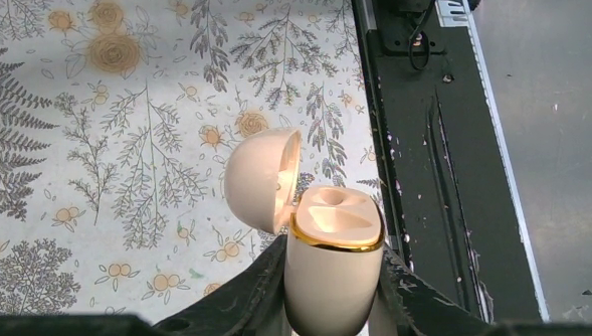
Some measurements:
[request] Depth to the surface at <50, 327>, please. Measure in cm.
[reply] ~3.5 cm.
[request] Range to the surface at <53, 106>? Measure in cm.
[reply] ~39.0 cm.
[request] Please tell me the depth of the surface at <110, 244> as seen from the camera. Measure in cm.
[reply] ~35.7 cm.
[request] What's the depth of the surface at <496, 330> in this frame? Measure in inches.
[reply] ~1.4 in.
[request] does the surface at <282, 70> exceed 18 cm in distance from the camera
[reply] Yes.
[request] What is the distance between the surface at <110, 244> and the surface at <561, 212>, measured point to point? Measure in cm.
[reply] ~42.5 cm.
